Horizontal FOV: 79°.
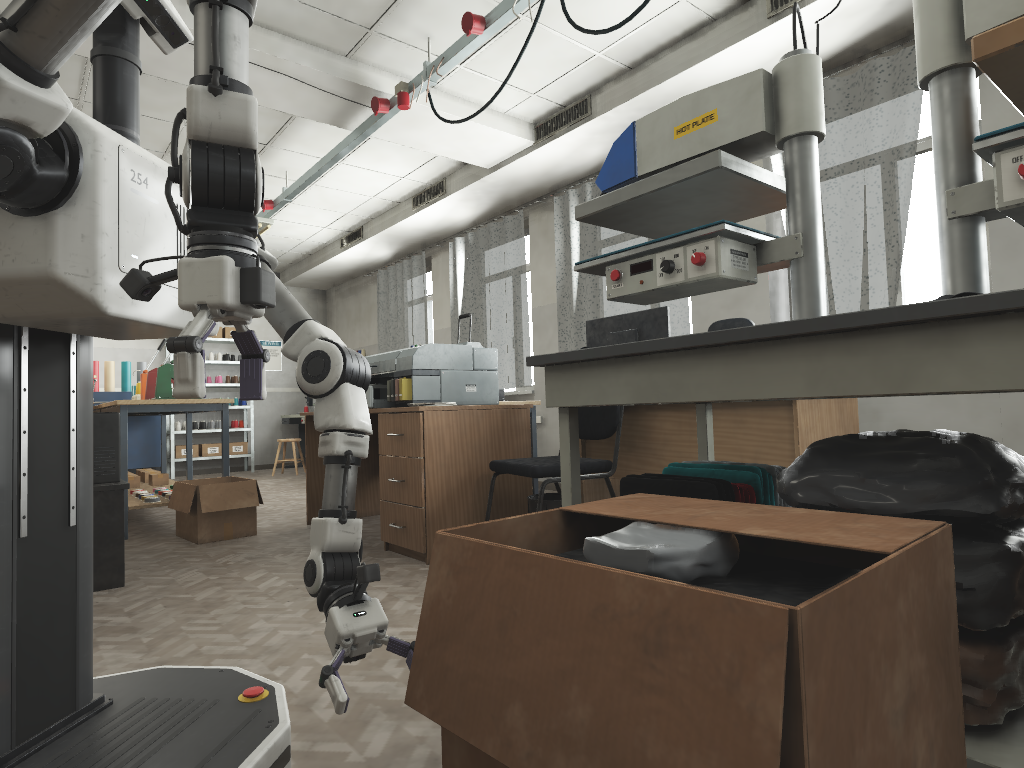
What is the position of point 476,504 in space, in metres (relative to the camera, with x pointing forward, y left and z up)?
(3.103, 0.179, -0.607)

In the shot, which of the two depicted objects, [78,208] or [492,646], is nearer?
[492,646]

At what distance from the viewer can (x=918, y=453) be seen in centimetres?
102.6

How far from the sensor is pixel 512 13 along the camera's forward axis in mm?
2918

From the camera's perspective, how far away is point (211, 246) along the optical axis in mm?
580

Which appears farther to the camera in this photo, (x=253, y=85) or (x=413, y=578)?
(x=253, y=85)

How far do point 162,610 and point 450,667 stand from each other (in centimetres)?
208.2

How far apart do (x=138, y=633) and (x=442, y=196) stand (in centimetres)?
439.2

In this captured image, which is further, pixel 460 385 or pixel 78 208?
pixel 460 385

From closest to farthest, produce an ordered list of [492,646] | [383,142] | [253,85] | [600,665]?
[600,665] → [492,646] → [253,85] → [383,142]

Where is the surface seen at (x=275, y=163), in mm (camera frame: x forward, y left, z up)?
(5165, 1983, 1849)

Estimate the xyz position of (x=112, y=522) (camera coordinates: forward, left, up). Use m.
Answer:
(2.683, 1.740, -0.603)

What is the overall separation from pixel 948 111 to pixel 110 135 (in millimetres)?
1317

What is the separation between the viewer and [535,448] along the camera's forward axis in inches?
165.14

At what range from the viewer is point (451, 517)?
3.01 metres

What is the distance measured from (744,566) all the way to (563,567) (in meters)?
0.35

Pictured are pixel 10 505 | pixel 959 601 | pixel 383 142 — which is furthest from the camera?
pixel 383 142

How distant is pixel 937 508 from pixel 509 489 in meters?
2.40

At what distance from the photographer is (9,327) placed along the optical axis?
2.822ft

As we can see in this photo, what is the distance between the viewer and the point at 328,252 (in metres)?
7.64

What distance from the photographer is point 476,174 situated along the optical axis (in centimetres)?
519.7

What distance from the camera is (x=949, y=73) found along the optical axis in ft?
3.50

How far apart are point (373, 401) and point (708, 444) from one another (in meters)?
1.97
